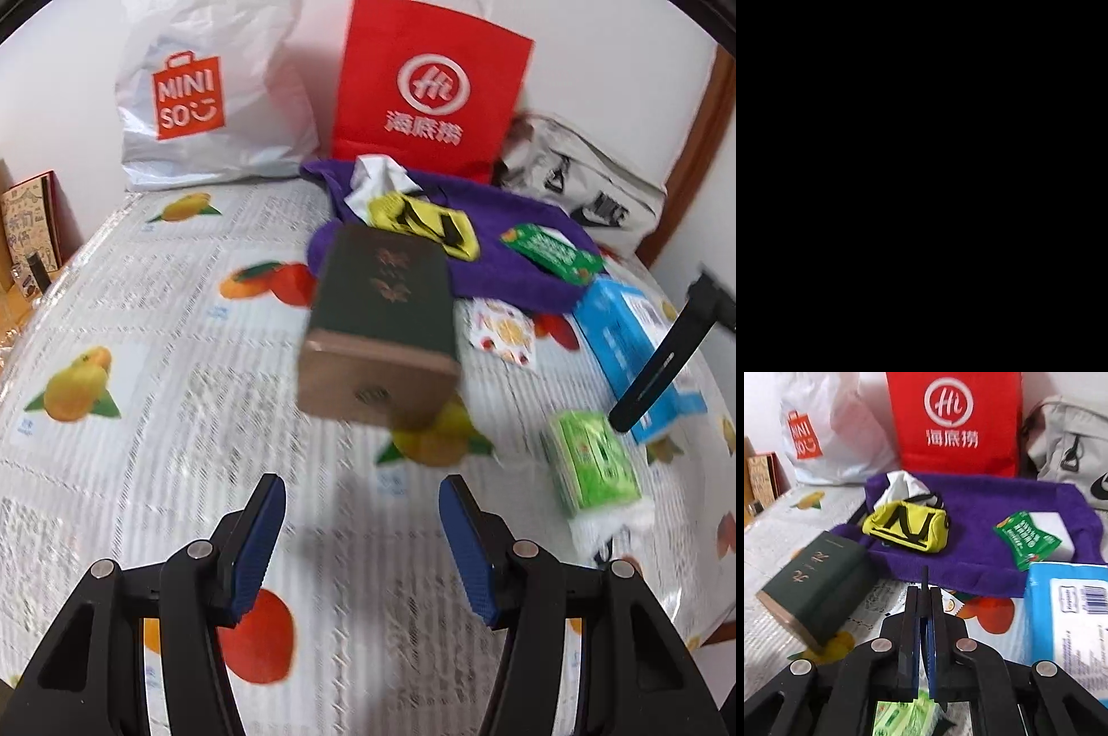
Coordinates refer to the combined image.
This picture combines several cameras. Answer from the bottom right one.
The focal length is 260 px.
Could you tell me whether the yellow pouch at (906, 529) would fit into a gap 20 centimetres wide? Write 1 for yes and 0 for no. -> 1
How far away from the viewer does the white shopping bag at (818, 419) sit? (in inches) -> 16.0 inches
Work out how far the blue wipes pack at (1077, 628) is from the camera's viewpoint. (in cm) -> 17.0 centimetres
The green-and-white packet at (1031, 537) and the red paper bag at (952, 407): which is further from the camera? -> the red paper bag
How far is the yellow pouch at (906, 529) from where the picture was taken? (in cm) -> 34.4 centimetres
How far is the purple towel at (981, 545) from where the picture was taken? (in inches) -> 13.4 inches
